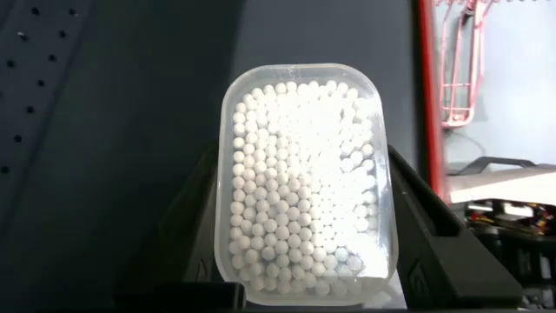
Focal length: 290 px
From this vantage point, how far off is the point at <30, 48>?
24.1 centimeters
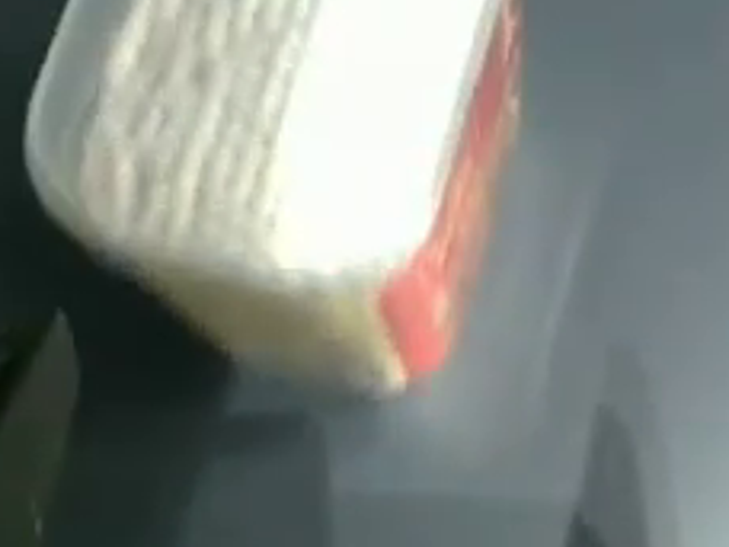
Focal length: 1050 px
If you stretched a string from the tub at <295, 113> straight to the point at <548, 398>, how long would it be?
9.0 centimeters
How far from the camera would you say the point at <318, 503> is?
21.4 centimeters
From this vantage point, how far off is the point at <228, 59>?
15.6 centimeters
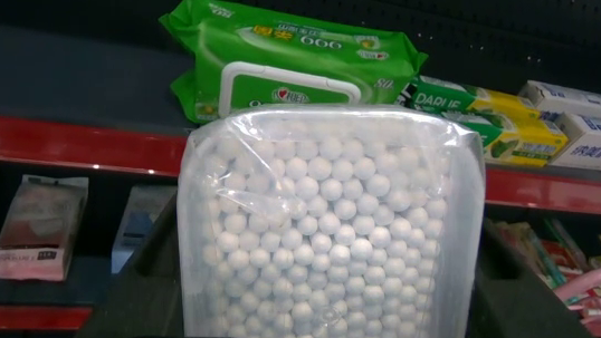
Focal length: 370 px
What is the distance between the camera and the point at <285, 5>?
56.3 centimeters
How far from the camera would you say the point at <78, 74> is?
36.6 centimeters
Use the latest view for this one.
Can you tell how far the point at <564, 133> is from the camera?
45.7 centimeters
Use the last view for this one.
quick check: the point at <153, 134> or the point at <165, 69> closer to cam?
the point at <153, 134>
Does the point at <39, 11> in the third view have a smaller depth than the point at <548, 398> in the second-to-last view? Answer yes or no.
no
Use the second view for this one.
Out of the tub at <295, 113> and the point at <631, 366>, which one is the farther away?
the point at <631, 366>
